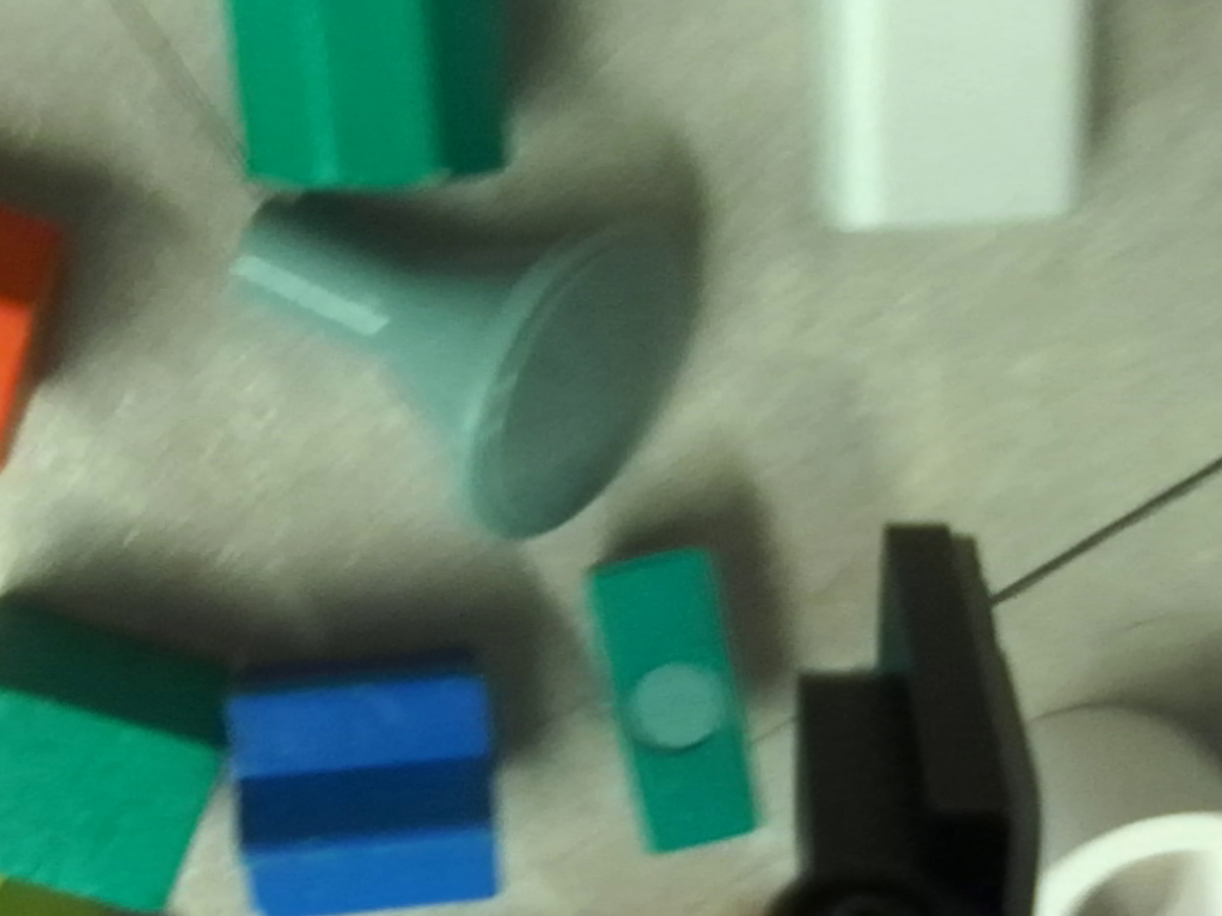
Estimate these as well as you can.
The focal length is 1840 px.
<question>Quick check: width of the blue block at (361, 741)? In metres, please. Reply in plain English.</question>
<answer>For the blue block at (361, 741), the width is 0.040 m.</answer>
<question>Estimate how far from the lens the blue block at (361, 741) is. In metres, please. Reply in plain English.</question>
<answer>The depth of the blue block at (361, 741) is 0.290 m.</answer>
